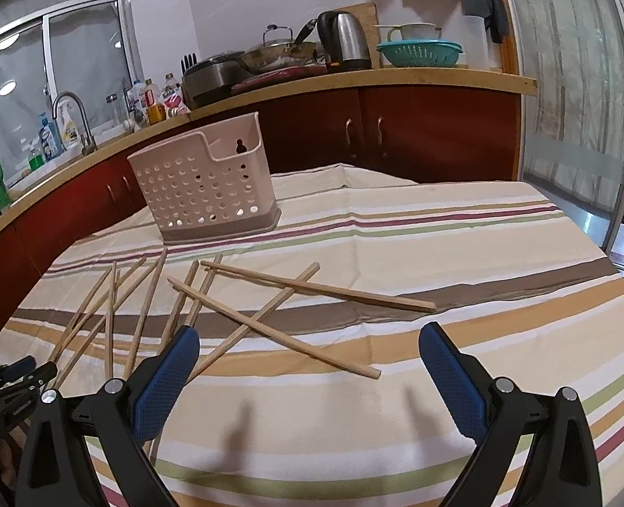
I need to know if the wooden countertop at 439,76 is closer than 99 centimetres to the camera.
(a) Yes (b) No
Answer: (a) Yes
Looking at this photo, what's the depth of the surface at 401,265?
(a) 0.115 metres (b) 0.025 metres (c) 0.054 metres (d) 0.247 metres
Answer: (d) 0.247 metres
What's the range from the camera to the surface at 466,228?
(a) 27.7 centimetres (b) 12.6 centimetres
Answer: (a) 27.7 centimetres
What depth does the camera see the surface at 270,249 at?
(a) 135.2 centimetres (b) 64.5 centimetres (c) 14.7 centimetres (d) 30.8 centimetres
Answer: (d) 30.8 centimetres
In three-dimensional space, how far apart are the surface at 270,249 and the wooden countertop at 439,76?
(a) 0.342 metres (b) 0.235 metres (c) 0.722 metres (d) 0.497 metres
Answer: (d) 0.497 metres
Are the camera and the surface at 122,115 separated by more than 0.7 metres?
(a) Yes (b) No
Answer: (a) Yes
